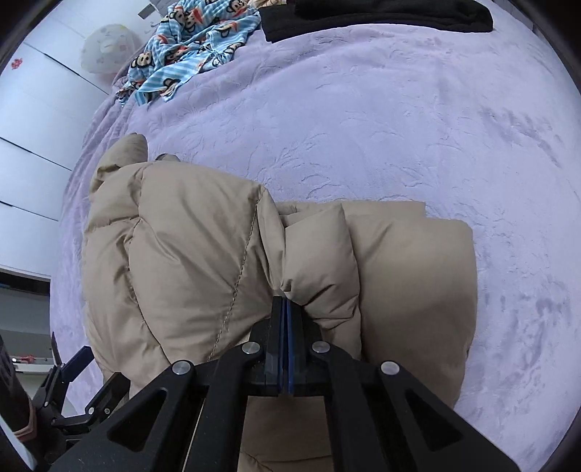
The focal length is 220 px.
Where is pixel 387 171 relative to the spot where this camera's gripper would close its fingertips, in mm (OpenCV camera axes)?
(79, -96, 28)

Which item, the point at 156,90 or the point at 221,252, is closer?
the point at 221,252

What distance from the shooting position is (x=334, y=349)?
0.073 metres

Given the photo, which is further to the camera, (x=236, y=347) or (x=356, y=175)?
(x=356, y=175)

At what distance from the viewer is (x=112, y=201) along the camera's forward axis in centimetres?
12.7

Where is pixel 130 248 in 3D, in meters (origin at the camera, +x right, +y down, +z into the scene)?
(-0.094, 0.001, 0.111)

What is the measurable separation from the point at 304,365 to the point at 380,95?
0.247 meters

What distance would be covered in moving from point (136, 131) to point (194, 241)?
1.402ft

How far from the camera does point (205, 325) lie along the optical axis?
0.313 ft

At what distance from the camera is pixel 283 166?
188 mm

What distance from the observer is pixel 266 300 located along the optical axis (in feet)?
0.358

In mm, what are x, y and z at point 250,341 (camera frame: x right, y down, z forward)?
(-14, 37, 80)

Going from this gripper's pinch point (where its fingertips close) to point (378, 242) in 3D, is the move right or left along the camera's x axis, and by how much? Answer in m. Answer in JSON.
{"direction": "right", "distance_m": 0.053}

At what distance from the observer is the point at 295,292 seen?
3.92 inches

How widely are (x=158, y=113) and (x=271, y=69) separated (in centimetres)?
22.7

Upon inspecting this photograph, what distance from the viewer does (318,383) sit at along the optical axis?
6.1 centimetres

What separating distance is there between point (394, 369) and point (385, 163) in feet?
0.502

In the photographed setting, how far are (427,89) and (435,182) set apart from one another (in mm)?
129

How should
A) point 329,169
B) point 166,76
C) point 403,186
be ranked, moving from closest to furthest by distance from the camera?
point 403,186 → point 329,169 → point 166,76

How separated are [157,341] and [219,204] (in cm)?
8.0

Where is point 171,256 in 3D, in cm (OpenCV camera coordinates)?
(-5.6, 0.4, 9.9)

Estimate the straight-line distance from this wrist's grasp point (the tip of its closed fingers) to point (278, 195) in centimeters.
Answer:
9.7

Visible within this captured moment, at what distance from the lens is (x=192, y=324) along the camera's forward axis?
94 millimetres

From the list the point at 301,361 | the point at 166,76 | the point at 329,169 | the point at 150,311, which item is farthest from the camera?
the point at 166,76

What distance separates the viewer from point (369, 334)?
119 millimetres

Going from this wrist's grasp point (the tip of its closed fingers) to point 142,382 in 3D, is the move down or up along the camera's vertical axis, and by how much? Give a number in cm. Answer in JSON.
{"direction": "down", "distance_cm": 4.5}
